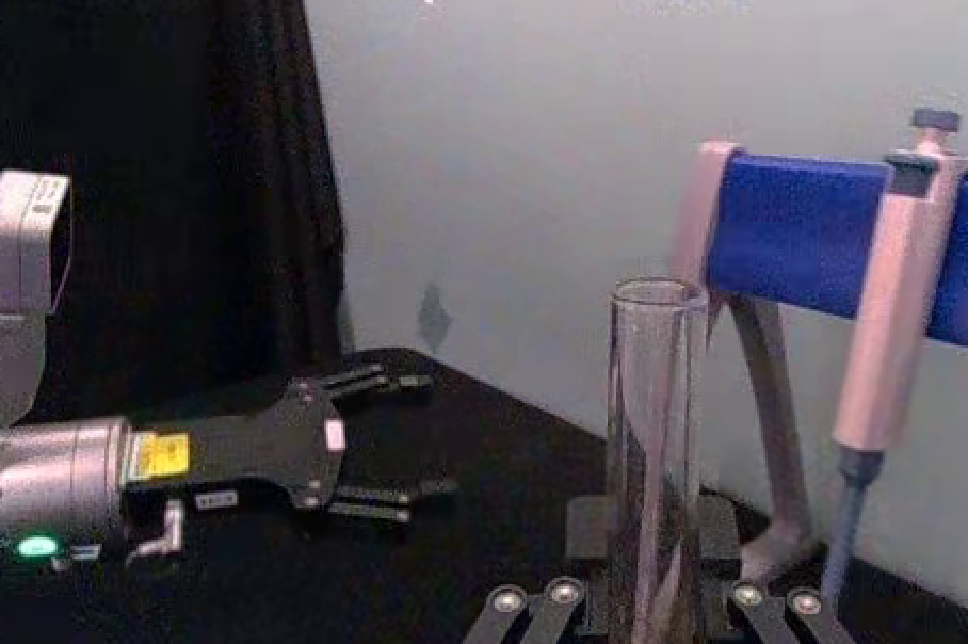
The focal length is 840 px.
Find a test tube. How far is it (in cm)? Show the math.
Location: (655, 310)
Endpoints: (609, 484), (699, 487)
Size in pixels = √((699 − 609)² + (487 − 484)²) = 90 px
Physical size ≈ 1.5 cm
Depth = focal length × physical size ÷ size in pixels = 840 × 1.5 ÷ 90 = 14.0 cm
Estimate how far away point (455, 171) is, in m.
0.815
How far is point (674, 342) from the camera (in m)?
0.132
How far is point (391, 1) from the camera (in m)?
0.841
